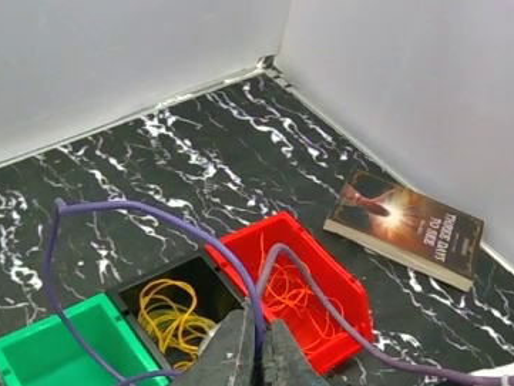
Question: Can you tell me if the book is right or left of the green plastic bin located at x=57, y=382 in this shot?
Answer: right

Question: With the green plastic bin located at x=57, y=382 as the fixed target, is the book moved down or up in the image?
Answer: down

